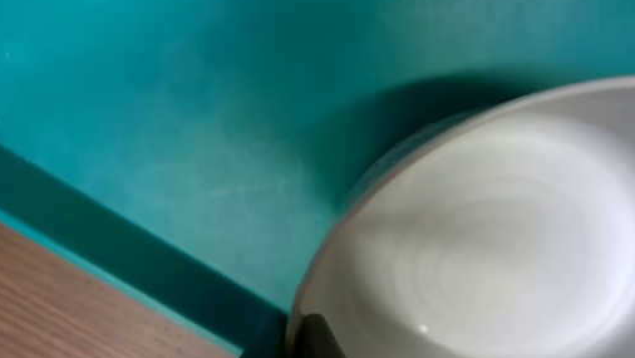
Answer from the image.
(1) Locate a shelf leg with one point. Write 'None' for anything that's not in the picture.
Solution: None
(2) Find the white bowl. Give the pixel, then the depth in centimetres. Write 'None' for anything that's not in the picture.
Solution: (496, 251), 11.3 centimeters
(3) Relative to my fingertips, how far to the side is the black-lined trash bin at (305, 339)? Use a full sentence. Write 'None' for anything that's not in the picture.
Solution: None
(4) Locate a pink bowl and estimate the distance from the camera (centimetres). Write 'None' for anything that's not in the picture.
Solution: None
